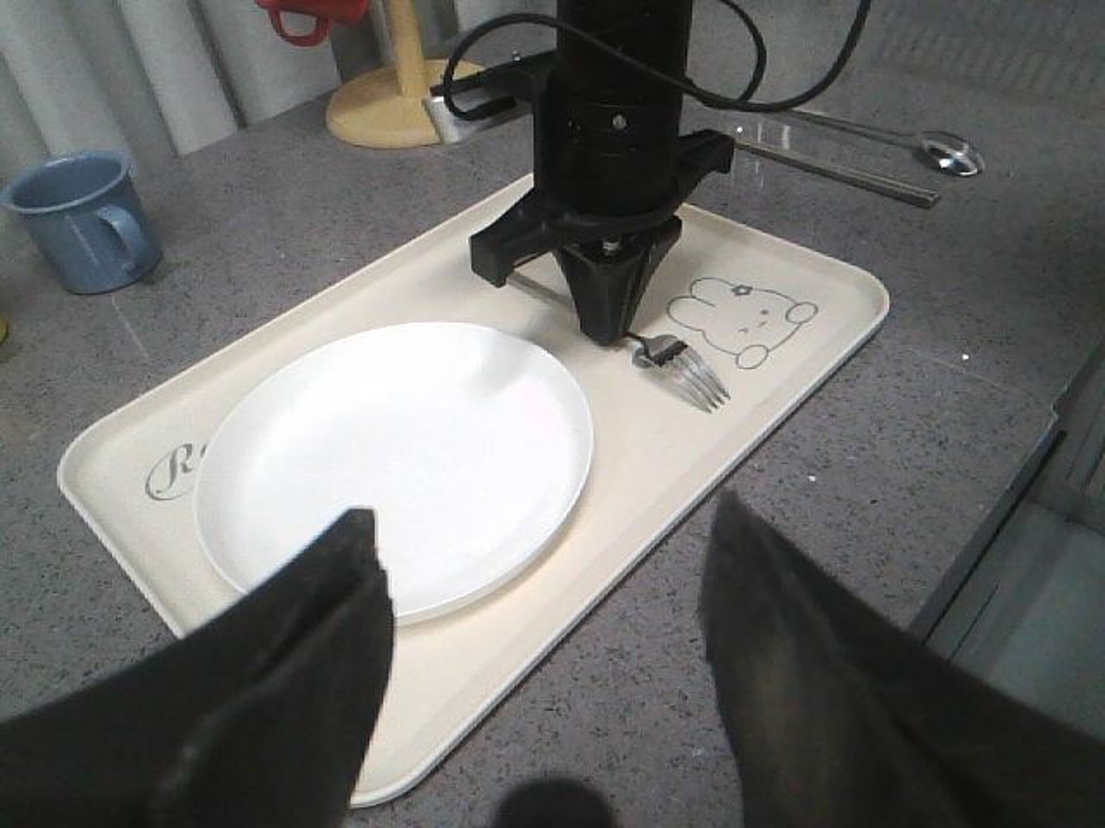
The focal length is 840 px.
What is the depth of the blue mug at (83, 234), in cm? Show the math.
Physical span ≈ 9.4 cm
Endpoints: (55, 157), (104, 289)
Apparent span = √((104 - 55)² + (289 - 157)²) = 141 px
Depth = focal length × physical span / apparent span = 840 × 9.4 / 141 = 56.0 cm
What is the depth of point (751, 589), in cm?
10.3
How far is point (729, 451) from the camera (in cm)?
39.5
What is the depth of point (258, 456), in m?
0.419
